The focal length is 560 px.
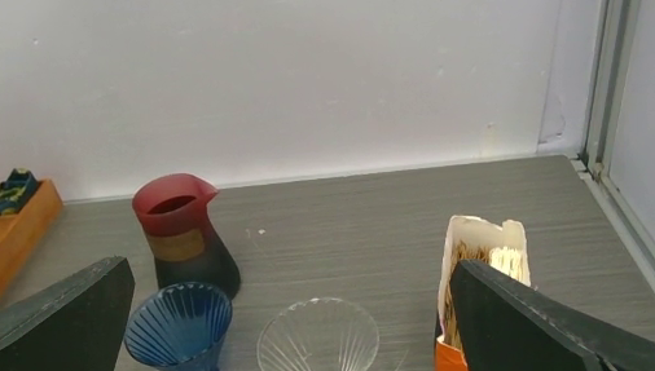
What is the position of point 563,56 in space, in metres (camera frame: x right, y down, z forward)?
(0.289, -0.158, 0.704)

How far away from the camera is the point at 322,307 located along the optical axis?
0.467m

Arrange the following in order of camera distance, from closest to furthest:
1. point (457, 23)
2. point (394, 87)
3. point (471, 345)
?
point (471, 345), point (457, 23), point (394, 87)

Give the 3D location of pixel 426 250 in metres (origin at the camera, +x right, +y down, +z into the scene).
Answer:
(0.108, 0.072, 0.622)

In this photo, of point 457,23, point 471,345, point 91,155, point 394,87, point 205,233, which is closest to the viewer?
point 471,345

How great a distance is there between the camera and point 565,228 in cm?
62.3

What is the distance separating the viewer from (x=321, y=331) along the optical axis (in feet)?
1.541

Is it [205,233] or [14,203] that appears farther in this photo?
[14,203]

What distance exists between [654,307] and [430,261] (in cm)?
20.8

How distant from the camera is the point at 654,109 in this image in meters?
0.615

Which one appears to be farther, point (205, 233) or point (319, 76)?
point (319, 76)

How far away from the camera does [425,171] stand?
754 millimetres

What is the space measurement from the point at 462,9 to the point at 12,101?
605 mm

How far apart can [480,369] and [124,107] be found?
0.713 m

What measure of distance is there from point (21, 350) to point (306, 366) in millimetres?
404

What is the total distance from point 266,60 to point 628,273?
47.2 cm

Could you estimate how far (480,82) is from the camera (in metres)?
0.725

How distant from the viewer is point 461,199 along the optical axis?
0.689 m

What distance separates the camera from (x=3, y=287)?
0.659m

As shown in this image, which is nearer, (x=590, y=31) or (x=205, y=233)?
(x=205, y=233)

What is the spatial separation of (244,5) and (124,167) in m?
0.299

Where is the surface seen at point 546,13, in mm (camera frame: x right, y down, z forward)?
(258, -203, 678)

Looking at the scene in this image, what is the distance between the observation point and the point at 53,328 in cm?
10.2
